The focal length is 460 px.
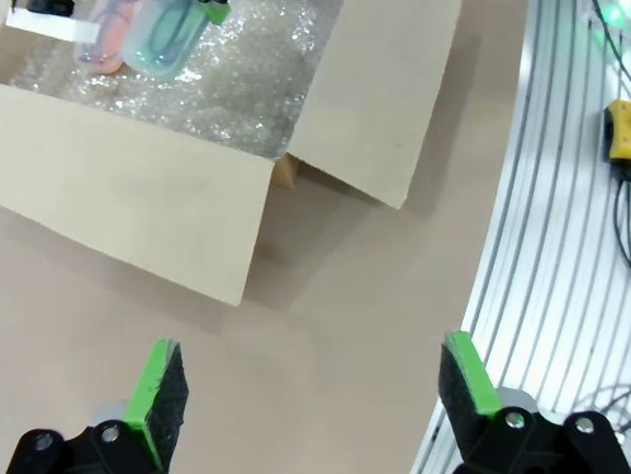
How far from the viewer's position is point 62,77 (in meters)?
0.452

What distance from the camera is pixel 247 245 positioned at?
0.299 meters

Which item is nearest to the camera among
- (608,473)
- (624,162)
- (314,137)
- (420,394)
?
(608,473)

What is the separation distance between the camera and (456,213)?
41.7 cm

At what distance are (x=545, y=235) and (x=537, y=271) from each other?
49 millimetres

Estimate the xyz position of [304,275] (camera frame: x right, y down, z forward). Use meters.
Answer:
(-0.010, 0.035, 0.421)

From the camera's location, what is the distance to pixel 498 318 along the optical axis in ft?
1.785

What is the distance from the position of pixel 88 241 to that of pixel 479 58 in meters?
0.411

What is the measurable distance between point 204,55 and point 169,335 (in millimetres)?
285

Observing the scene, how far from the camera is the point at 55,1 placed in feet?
0.790

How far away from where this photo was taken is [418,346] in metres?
0.407

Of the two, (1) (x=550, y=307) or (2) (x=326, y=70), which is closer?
(2) (x=326, y=70)

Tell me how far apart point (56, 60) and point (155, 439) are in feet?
1.660

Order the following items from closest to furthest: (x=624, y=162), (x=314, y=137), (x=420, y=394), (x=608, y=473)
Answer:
1. (x=608, y=473)
2. (x=314, y=137)
3. (x=420, y=394)
4. (x=624, y=162)

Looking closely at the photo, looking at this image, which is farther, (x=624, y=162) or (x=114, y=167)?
(x=624, y=162)

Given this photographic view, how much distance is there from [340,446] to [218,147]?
0.290 metres

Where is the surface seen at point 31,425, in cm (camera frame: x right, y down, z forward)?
(-32.0, 21.7, 42.1)

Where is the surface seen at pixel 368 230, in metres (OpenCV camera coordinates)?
(0.048, -0.006, 0.421)

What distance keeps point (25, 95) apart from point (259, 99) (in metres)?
0.227

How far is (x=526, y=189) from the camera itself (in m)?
0.561

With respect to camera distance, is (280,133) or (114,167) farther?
(280,133)

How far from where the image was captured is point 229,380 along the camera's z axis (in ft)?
1.361

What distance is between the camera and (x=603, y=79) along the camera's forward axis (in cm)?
56.9
